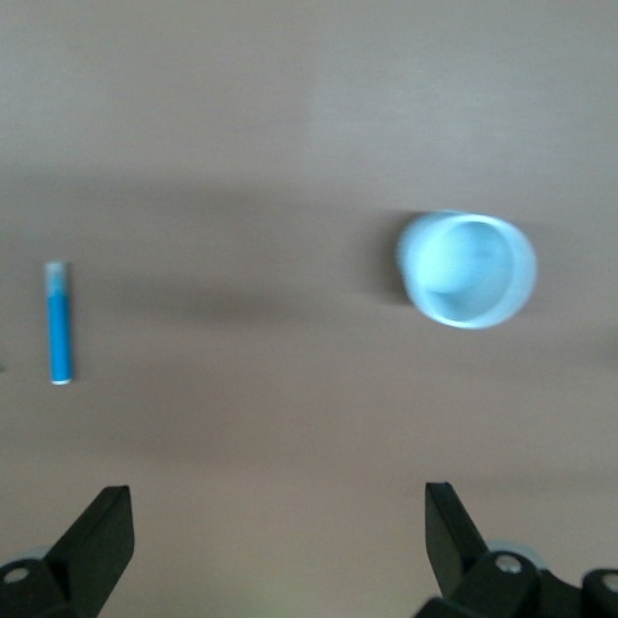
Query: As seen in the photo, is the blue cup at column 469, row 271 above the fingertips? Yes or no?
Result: yes
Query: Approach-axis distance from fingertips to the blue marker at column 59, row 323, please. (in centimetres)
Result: 34.5 centimetres
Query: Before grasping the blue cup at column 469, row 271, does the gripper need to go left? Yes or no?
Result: no
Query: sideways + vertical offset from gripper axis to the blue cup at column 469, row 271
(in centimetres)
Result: 16.2 centimetres to the right; 6.2 centimetres up
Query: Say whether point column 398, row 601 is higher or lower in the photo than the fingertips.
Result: lower
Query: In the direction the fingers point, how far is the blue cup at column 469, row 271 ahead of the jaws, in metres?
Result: 0.312 metres
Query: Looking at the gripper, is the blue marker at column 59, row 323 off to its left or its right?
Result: left
